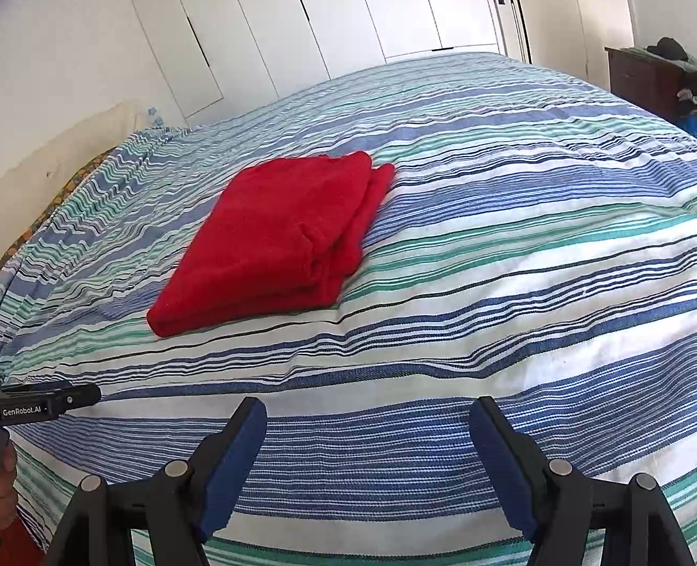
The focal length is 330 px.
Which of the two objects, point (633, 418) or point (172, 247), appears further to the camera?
point (172, 247)

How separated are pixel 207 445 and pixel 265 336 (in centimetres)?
11.8

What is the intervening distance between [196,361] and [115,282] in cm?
36.7

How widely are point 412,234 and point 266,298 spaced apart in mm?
110

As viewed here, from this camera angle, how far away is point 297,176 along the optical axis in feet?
1.03

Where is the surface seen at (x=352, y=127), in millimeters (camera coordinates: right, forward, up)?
(4, 497, 259)

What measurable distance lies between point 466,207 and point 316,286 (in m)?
0.13

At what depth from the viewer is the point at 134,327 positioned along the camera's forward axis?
27.5 centimetres

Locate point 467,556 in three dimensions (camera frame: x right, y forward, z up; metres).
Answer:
(0.038, 0.073, -0.090)

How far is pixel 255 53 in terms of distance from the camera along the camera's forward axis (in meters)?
1.81

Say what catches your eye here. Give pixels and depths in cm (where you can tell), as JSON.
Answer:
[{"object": "red garment", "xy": [277, 243]}, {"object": "bed", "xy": [546, 280], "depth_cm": 15.3}, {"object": "white cupboard doors", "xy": [340, 10]}]

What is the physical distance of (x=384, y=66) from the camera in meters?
1.23

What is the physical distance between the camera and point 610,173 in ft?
0.69

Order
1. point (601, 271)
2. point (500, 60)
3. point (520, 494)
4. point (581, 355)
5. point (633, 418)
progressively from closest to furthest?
point (520, 494), point (633, 418), point (581, 355), point (601, 271), point (500, 60)

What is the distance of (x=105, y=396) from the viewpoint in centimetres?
20.9

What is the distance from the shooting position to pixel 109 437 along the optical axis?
6.72 inches

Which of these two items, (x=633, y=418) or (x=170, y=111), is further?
(x=170, y=111)

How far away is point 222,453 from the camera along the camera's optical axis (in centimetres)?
7.6
